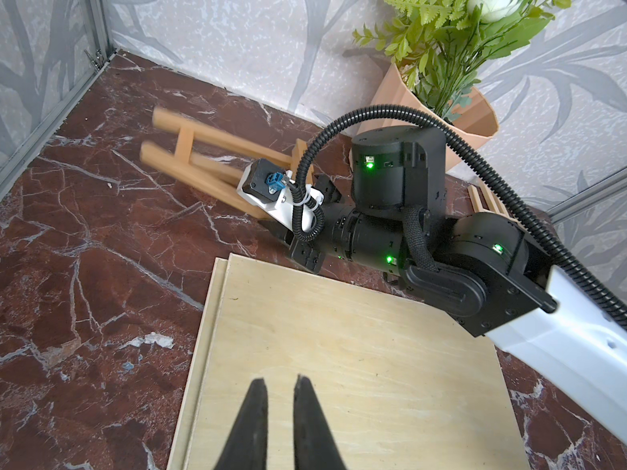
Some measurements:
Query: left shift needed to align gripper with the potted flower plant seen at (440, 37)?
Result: no
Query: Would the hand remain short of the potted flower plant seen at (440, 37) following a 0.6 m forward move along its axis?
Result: no
